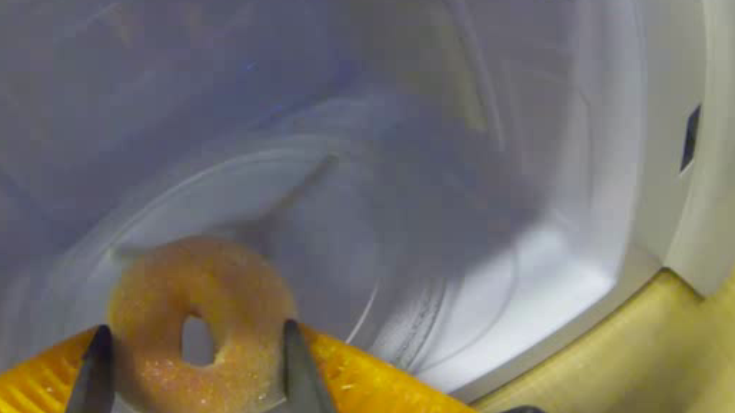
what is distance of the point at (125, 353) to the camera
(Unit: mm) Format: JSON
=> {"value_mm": 123}
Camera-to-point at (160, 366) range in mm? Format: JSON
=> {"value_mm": 124}
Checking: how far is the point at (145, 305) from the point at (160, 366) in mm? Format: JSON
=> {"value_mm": 24}
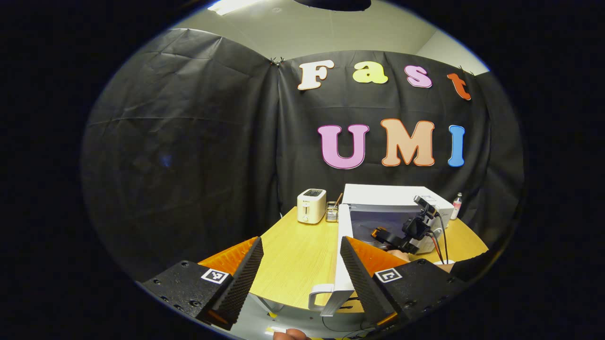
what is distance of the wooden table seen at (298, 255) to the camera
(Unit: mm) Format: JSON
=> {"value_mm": 458}
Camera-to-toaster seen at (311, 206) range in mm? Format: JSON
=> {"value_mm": 624}
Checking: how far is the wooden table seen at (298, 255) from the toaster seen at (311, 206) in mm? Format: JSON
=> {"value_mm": 242}
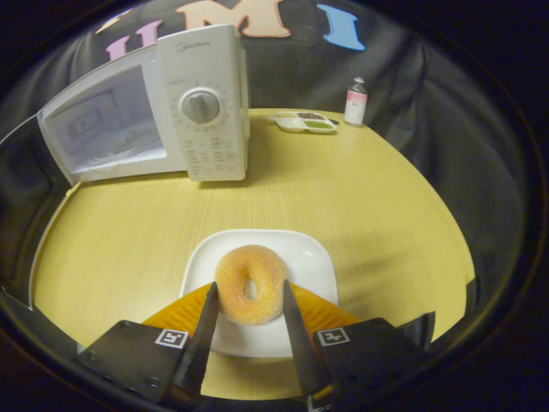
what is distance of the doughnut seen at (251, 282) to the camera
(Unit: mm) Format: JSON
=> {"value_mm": 150}
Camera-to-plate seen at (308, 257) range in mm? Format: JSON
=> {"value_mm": 190}
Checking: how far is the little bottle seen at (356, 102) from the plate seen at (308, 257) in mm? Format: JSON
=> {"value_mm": 541}
